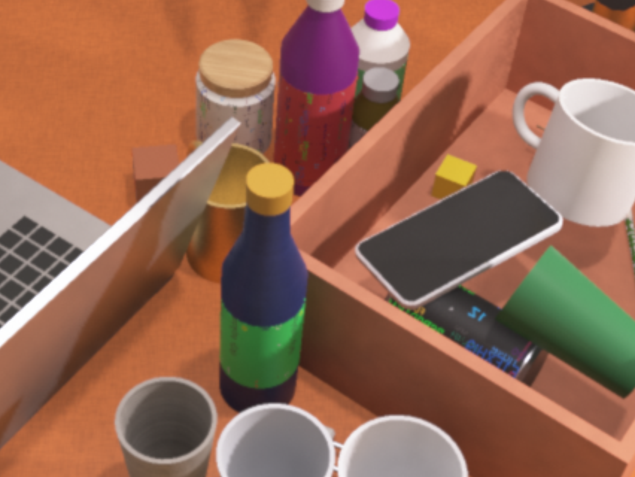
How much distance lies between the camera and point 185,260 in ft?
3.340

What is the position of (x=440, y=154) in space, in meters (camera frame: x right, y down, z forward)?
(0.113, -0.077, 1.112)

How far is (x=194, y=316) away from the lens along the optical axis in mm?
980

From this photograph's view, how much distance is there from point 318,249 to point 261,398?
13.4cm

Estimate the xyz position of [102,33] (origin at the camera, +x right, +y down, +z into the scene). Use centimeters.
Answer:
(-21.4, -20.3, 119.9)

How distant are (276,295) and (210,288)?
0.194m

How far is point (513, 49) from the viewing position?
114.2 cm

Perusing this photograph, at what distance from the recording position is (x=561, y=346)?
0.865 m

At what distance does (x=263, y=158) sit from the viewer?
97.0 cm

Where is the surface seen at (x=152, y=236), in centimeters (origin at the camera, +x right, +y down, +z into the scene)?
(-11.4, -0.2, 83.9)

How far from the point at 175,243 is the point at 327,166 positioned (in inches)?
7.24

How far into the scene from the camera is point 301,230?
0.915m

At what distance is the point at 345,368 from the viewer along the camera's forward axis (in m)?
0.917

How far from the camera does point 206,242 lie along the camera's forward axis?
0.970 metres

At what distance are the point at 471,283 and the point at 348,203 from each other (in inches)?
5.26

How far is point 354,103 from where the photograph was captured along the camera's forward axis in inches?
41.23
